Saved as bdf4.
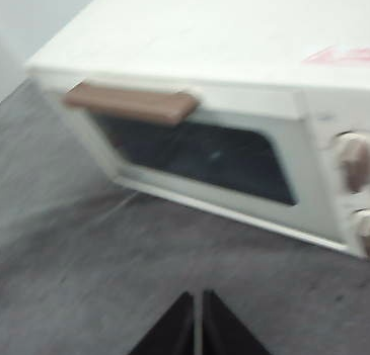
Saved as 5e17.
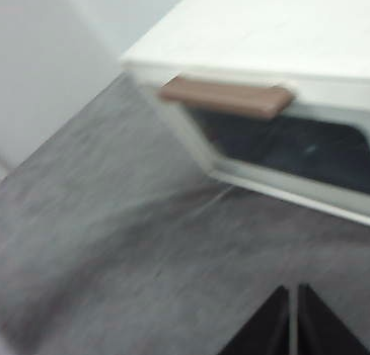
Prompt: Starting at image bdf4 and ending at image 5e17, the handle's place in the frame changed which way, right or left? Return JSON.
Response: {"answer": "right"}

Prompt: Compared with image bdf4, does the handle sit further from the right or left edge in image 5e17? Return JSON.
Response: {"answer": "left"}

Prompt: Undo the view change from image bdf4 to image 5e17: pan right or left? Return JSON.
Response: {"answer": "right"}

